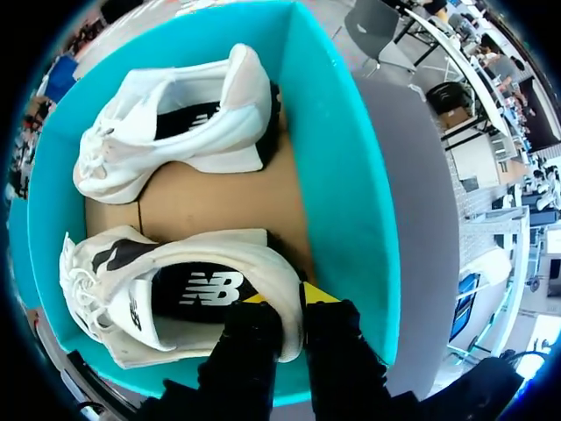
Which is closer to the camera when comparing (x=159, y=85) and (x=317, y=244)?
(x=159, y=85)

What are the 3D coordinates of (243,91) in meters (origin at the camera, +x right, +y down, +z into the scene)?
(-0.031, -0.078, 0.094)

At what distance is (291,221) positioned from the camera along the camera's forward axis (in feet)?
0.669

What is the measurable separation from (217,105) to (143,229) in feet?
0.564

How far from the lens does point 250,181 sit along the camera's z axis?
0.199m

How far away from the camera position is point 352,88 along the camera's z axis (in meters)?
0.076

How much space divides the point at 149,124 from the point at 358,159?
5.52 inches

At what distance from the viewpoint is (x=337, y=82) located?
0.263ft

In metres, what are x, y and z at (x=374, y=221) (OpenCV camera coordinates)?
(0.039, 0.003, 0.082)

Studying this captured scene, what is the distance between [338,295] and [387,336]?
0.069 metres

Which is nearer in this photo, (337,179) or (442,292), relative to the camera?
(337,179)

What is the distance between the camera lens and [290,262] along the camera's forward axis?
7.93 inches

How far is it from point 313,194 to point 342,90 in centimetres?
10.0

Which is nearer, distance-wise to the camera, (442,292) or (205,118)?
(205,118)

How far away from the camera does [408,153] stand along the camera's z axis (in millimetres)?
246

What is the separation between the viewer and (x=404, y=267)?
23.1 centimetres

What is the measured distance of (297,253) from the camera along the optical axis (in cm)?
20.3
